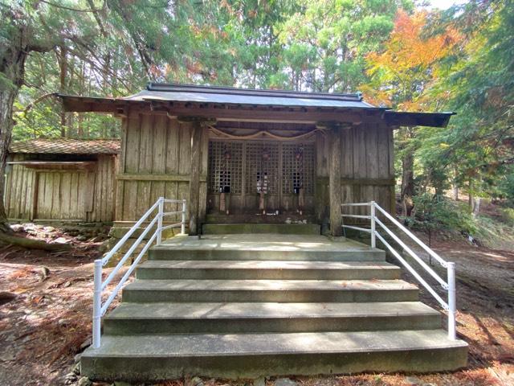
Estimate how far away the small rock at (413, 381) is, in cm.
220.7
